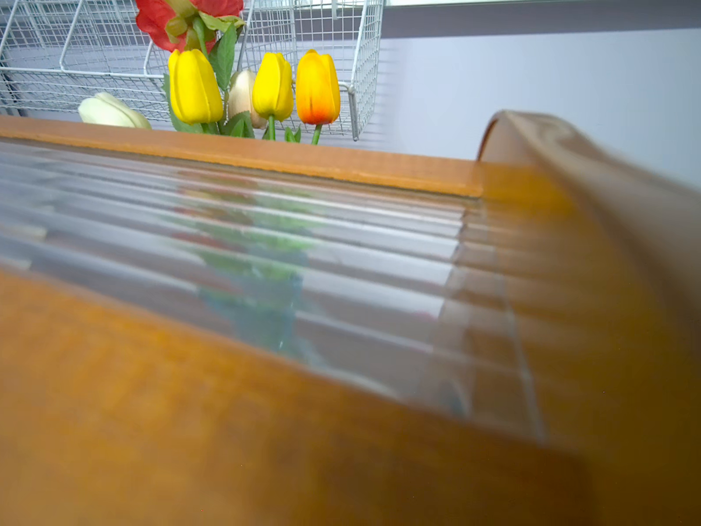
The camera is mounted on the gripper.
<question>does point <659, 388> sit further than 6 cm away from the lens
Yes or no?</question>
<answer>No</answer>
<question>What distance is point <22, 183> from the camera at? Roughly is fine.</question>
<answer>Point <22, 183> sits 7 cm from the camera.</answer>
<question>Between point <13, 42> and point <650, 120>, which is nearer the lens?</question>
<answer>Checking point <650, 120> against point <13, 42>, the one with less depth is point <650, 120>.</answer>
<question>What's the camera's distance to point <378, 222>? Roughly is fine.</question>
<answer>The range from the camera to point <378, 222> is 7 cm.</answer>
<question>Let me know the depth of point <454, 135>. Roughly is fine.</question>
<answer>Point <454, 135> appears at a camera distance of 41 cm.</answer>
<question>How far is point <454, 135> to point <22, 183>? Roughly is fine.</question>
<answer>Measured point to point, point <454, 135> and point <22, 183> are 43 cm apart.</answer>
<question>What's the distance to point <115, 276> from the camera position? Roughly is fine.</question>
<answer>In camera coordinates, point <115, 276> has a depth of 5 cm.</answer>
